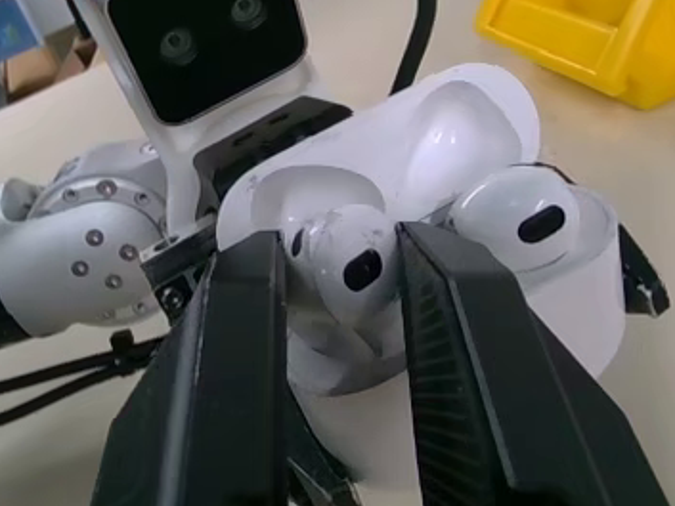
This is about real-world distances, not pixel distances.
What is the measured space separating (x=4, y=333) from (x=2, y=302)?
0.58 inches

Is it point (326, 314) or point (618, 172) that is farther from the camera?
point (618, 172)

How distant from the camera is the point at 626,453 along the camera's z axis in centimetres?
6.4

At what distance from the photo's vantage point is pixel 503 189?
0.11m

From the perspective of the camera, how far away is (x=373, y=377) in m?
0.11

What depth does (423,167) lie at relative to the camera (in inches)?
4.53

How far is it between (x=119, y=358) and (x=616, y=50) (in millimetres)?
252

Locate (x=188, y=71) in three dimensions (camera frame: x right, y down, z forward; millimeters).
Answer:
(-34, -41, 168)

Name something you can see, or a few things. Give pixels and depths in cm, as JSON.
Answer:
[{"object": "earbud", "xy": [347, 253], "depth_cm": 10.0}, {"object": "open white case", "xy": [461, 136], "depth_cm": 11.6}]

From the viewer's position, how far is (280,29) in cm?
17.1

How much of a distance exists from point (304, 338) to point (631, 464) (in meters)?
0.05

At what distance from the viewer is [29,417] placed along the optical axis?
30.6 cm

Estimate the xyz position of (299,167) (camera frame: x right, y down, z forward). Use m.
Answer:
(-0.006, -0.013, 0.112)

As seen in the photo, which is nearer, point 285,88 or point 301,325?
point 301,325

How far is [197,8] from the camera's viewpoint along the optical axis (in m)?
0.16

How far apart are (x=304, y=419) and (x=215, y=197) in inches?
2.96

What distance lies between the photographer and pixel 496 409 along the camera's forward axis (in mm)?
65

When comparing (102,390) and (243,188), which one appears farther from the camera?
(102,390)
